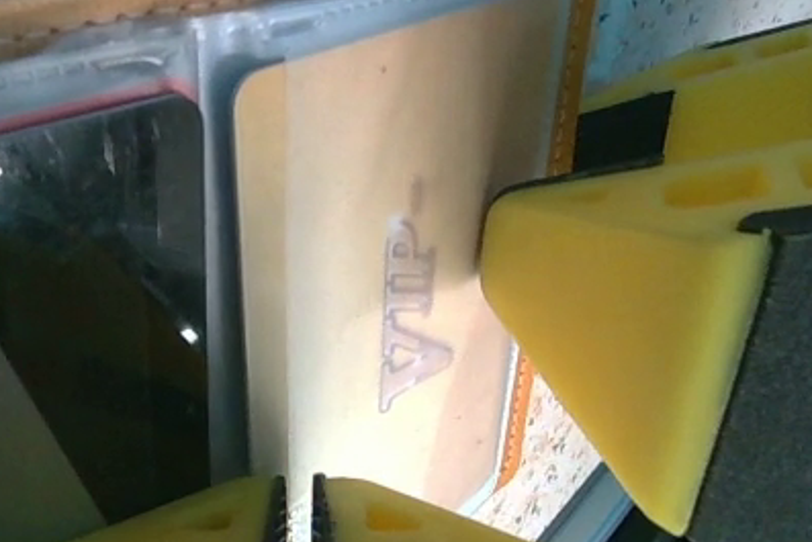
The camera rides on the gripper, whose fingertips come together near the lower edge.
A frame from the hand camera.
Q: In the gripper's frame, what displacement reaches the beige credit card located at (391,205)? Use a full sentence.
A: Measured from the fingertips in gripper coordinates, the beige credit card located at (391,205) lies 0.011 m to the right, 0.031 m up and 0.019 m forward.
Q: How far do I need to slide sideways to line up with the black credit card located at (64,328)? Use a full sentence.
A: I need to move sideways to line up with the black credit card located at (64,328), and the move is 0.021 m to the left.
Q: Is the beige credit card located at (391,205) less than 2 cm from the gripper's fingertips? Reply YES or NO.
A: NO
